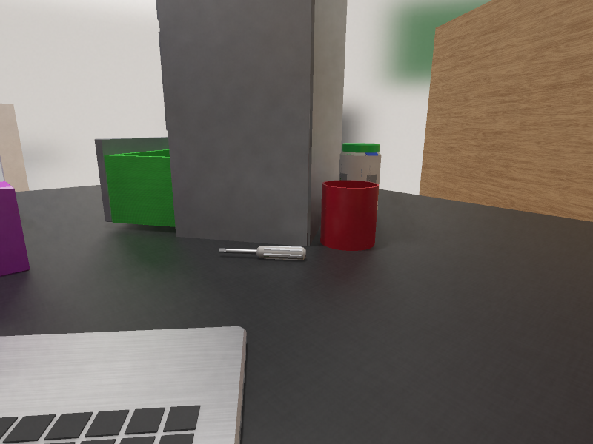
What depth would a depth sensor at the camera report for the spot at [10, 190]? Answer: 0.384 metres
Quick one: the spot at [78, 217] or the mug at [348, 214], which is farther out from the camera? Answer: the spot at [78, 217]
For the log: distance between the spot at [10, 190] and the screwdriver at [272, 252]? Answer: 0.297 metres
